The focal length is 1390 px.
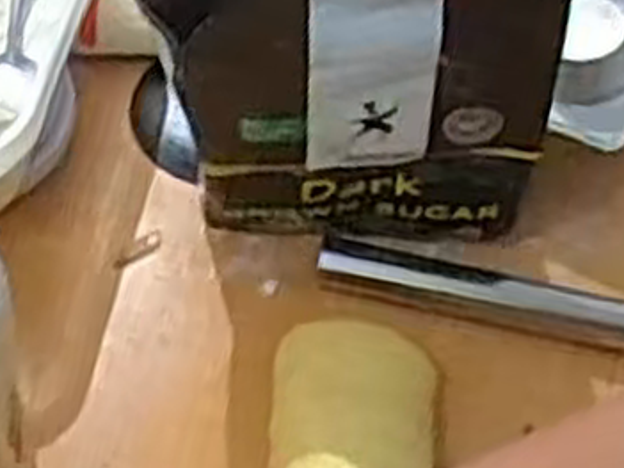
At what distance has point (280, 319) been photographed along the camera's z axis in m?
0.664

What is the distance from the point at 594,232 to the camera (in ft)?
2.348

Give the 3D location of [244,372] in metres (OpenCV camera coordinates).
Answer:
(-0.032, 0.066, 0.657)

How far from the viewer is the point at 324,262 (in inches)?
26.26

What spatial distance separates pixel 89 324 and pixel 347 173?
141 millimetres

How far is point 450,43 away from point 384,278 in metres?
0.149

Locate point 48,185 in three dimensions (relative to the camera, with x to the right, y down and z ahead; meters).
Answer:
(-0.133, -0.024, 0.694)

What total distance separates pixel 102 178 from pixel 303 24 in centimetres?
19.7

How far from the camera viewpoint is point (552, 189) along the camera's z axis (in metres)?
0.722

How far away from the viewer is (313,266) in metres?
0.672

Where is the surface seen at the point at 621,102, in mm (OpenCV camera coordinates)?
(148, -63, 689)

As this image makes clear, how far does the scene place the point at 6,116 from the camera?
669 millimetres

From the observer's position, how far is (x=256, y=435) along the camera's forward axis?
0.632 meters

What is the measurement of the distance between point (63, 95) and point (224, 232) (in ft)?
0.392

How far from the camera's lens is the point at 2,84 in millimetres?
680

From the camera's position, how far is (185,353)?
0.662m

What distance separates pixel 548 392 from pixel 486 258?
0.084 m

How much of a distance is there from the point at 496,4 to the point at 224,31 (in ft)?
0.349
